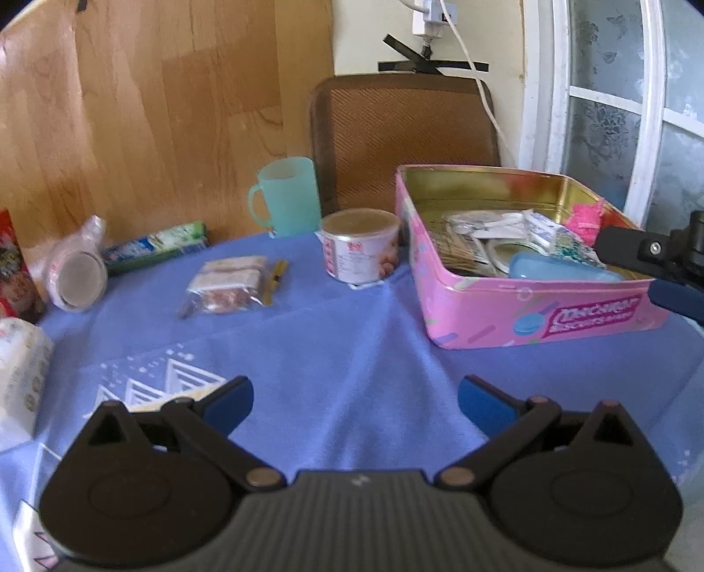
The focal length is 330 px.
Of the mint plastic mug and the blue cloth-covered bench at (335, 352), nearest the camera position is the blue cloth-covered bench.
Looking through the camera, the paper-lidded cup is about 0.316 m away.
The estimated width of the paper-lidded cup is 0.077 m.
